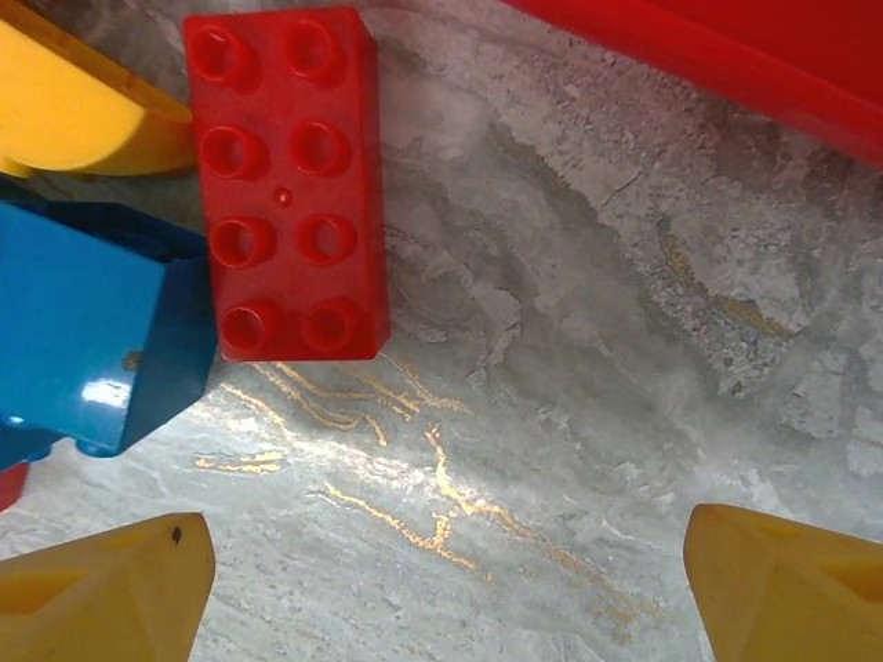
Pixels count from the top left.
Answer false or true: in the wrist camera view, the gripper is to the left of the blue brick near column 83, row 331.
False
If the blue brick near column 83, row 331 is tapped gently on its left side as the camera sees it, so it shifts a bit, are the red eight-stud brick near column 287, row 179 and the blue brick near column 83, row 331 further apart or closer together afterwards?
Closer together
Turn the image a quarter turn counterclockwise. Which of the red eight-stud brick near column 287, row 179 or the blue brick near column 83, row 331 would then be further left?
The red eight-stud brick
